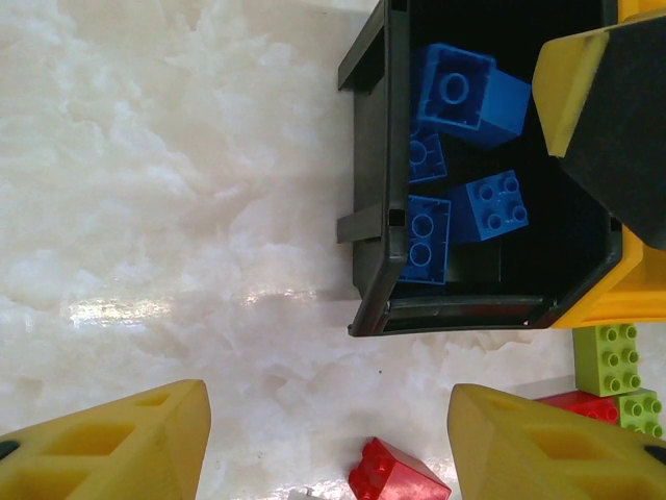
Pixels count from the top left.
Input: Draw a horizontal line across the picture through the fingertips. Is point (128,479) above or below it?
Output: In the picture, point (128,479) is below the fingertips.
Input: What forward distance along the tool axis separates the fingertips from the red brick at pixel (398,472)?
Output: Roughly 7.2 cm ahead of the tips.
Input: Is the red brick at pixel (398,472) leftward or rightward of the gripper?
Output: Right, I think.
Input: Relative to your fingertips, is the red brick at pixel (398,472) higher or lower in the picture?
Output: The red brick at pixel (398,472) is lower in the picture.
